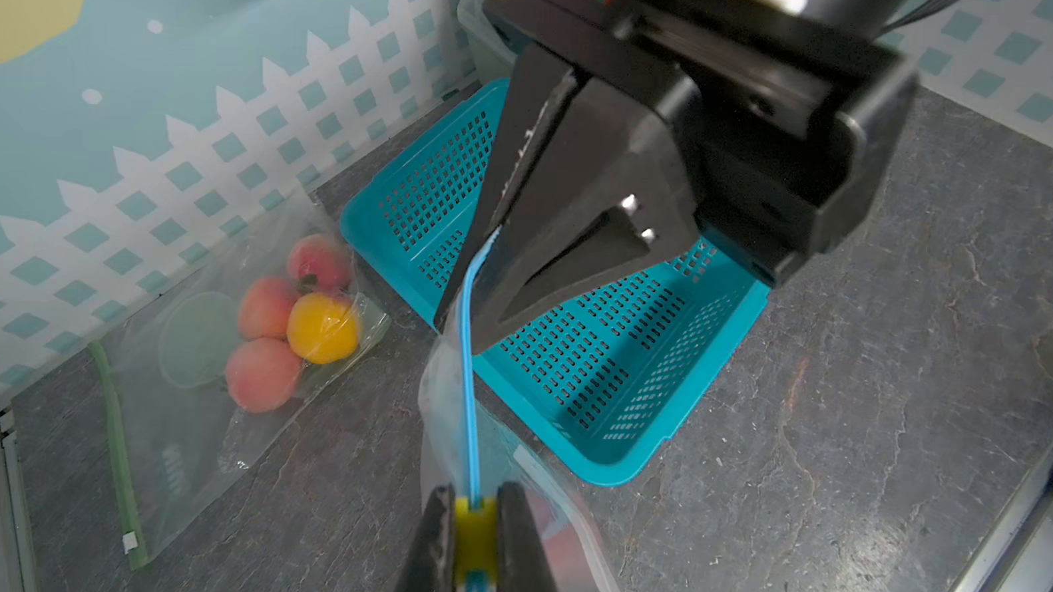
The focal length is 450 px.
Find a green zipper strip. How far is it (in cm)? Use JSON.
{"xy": [128, 510], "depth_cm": 44.4}
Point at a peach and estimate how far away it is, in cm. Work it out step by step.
Location: (265, 368)
Edge pixels: (237, 348), (287, 400)
Apparent size = sqrt((287 - 237)^2 + (400 - 348)^2) = 72 px
Physical size: about 7.0 cm
Distance from the camera = focal length * physical size / apparent size = 450 * 7.0 / 72 = 43.8 cm
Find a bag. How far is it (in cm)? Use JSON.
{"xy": [203, 391], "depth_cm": 49.6}
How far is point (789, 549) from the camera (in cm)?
36.6
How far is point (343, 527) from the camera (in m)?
0.417
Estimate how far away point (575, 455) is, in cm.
32.4
